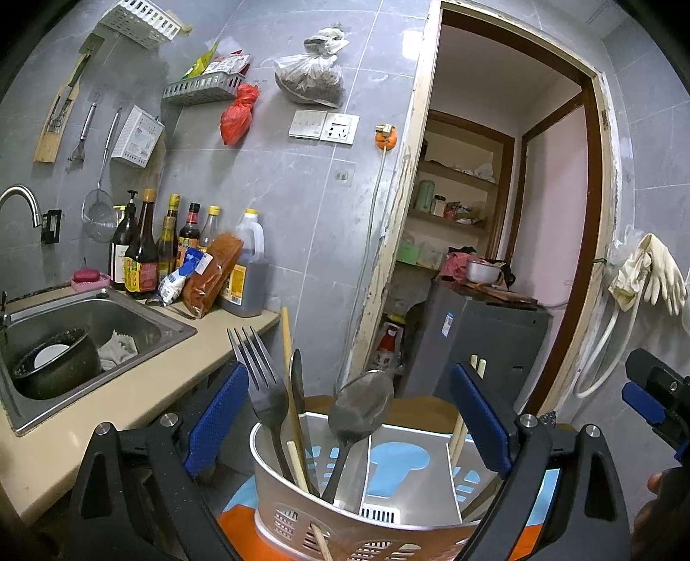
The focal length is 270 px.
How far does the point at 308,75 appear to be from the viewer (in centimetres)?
47.4

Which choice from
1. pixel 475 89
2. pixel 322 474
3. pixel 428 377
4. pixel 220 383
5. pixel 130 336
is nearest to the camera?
pixel 220 383

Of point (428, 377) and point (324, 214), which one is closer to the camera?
point (324, 214)

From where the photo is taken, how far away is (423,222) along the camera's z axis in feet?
6.182

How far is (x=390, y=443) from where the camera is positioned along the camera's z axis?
0.164m

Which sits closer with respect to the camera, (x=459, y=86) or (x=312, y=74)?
(x=312, y=74)

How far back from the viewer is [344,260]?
642mm

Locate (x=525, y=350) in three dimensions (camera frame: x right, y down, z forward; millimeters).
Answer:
(818, 269, 995)

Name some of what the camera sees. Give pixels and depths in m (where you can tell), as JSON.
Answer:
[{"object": "chopstick", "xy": [287, 354]}, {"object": "fork", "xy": [258, 384], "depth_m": 0.140}, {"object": "metal utensil holder", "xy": [371, 488]}, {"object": "spoon", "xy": [360, 410], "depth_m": 0.141}]

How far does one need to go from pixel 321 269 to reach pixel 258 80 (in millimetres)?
613

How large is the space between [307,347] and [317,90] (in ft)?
2.165

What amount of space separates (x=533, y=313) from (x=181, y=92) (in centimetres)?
155.6

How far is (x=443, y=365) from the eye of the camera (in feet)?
3.383

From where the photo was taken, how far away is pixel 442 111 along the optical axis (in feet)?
5.180

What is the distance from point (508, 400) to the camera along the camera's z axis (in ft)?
3.424

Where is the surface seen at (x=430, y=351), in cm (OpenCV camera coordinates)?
(40.3, 29.1, 121.3)

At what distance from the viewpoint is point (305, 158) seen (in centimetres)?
60.3

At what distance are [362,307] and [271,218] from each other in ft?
1.073
